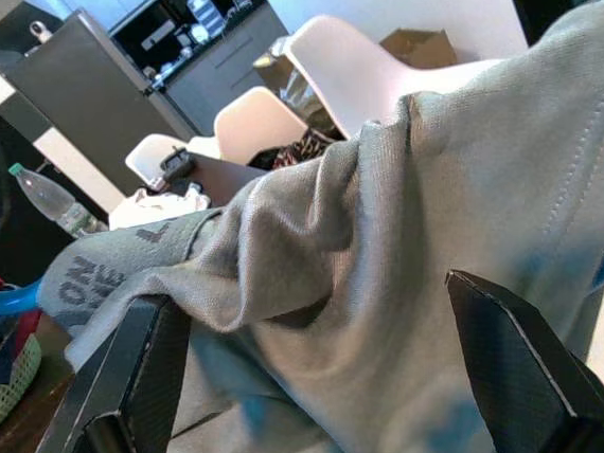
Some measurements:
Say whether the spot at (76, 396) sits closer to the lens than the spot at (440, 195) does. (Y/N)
Y

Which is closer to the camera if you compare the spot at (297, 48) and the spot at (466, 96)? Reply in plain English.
For the spot at (297, 48) versus the spot at (466, 96), closer to the camera is the spot at (466, 96).

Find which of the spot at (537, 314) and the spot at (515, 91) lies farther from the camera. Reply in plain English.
Seen from the camera, of the spot at (537, 314) and the spot at (515, 91) the further one is the spot at (515, 91).

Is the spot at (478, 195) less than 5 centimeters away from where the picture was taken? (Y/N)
N

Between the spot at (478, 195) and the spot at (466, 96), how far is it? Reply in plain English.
The vector from the spot at (466, 96) to the spot at (478, 195) has a length of 2.6 centimeters.

